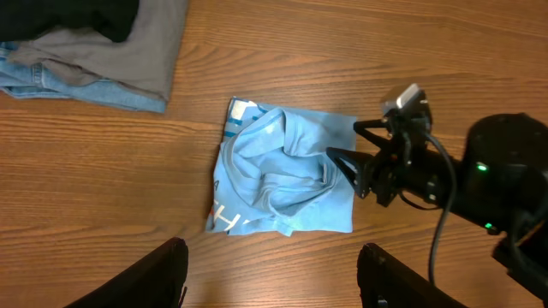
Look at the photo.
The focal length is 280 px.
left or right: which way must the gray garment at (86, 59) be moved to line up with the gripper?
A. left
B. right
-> B
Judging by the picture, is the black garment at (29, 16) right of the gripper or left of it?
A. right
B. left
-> B
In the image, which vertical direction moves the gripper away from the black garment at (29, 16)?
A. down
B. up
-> A
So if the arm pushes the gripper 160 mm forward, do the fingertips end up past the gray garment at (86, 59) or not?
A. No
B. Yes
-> A
